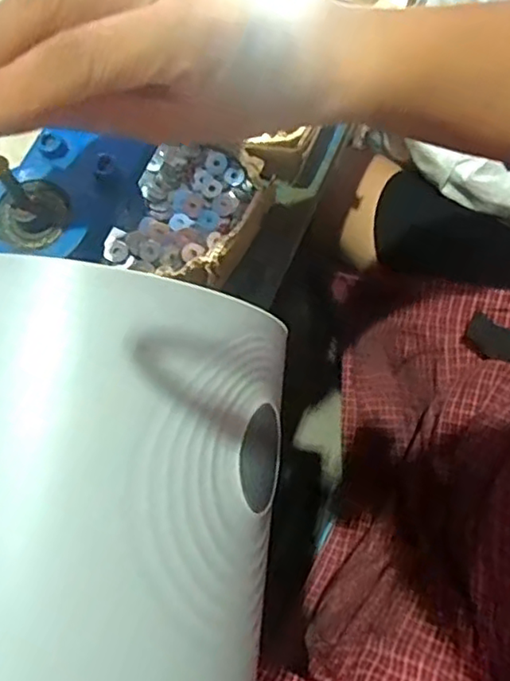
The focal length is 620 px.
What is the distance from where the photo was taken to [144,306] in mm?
198

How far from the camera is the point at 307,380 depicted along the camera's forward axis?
1145 millimetres

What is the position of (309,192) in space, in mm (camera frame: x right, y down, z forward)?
(41, -112, 452)

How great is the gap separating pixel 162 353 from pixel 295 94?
0.363 feet

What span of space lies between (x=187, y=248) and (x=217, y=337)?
21.2 cm

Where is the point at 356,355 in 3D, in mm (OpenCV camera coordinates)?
(121, 13, 755)

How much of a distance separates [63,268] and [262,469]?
0.104 meters

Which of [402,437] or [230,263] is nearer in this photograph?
[230,263]

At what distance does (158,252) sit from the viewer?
416 mm

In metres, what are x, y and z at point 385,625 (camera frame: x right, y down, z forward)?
(0.094, 0.203, 0.489)

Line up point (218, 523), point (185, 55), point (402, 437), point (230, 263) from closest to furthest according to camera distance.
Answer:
point (185, 55)
point (218, 523)
point (230, 263)
point (402, 437)

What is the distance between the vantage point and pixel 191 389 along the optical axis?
0.682 feet

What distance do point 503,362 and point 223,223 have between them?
0.282 m

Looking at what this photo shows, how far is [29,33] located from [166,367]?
10.9 cm

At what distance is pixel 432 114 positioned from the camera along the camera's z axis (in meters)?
0.280

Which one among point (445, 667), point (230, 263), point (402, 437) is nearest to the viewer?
point (230, 263)

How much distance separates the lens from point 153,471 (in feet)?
0.664

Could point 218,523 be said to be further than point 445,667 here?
No

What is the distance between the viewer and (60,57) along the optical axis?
16.6 cm

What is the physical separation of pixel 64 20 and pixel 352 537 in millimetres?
661

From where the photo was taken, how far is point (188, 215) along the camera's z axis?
1.396 ft

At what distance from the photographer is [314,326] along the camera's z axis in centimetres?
113.0

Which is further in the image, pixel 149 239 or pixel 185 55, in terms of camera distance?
pixel 149 239
